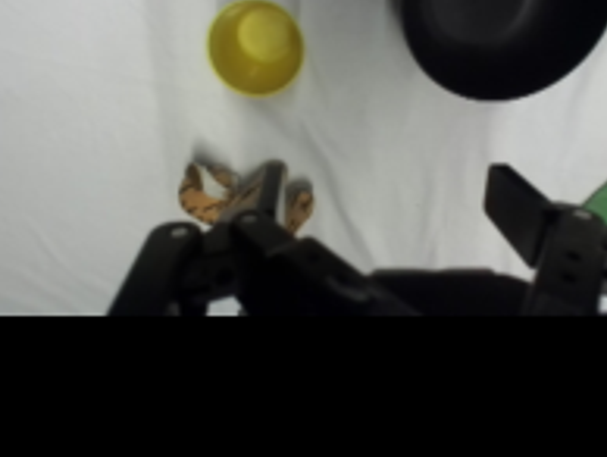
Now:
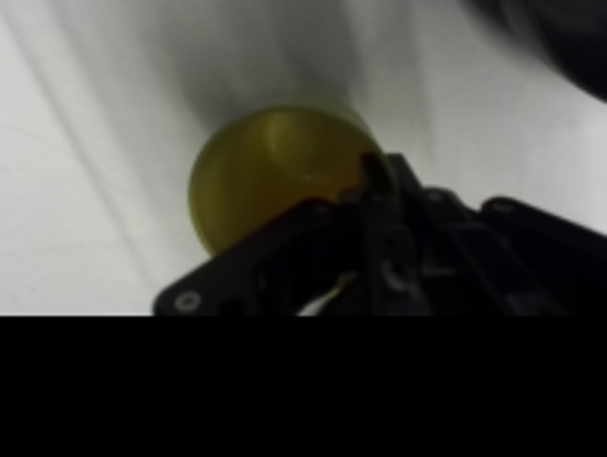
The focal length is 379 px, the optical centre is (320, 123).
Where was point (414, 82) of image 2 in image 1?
[354, 46]
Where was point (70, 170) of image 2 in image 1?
[151, 31]
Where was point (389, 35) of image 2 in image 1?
[348, 15]
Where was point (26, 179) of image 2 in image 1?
[126, 28]
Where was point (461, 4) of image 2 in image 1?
[391, 11]
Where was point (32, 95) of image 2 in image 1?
out of view
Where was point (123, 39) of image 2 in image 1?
out of view
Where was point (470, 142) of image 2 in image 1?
[377, 91]
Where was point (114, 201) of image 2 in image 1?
[169, 57]
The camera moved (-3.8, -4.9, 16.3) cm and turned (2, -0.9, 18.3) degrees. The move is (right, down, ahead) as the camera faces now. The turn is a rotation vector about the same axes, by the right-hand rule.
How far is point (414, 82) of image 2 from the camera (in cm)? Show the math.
Match in image 1: (354, 46)
Lens distortion: small
Corrected for the turn = (354, 46) rotated by (-2, 0.9, -18.3) degrees = (336, 52)
Shift in x = 336 - 414 = -78 px
Pixels from centre = 336 - 320 = 16 px
Depth = (focal length · move right - pixels from centre · move ahead) / shift = (379 · (-3.8) - 16 · 16.3) / (-78) = (-1440.2 - 260.8) / (-78) = -1701 / (-78) = 21.8 cm
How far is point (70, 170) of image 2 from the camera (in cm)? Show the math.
Match in image 1: (151, 31)
Lens distortion: small
Corrected for the turn = (151, 31) rotated by (-2, 0.9, -18.3) degrees = (141, 101)
Shift in x = 141 - 70 = 71 px
Pixels from centre = 141 - 320 = -179 px
Depth = (focal length · move right - pixels from centre · move ahead) / shift = (379 · (-3.8) - (-179) · 16.3) / 71 = (-1440.2 - (-2917.7)) / 71 = 1477.5 / 71 = 20.8 cm
